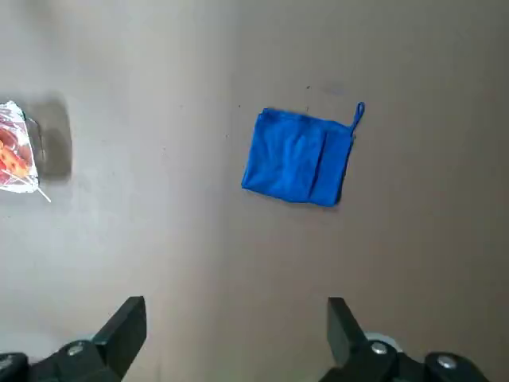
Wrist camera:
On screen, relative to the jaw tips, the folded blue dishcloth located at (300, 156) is higher.
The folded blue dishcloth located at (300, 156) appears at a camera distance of 53.7 centimetres.
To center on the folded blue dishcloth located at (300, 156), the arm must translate right.
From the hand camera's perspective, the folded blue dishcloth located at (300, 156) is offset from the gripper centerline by 7.2 centimetres up.
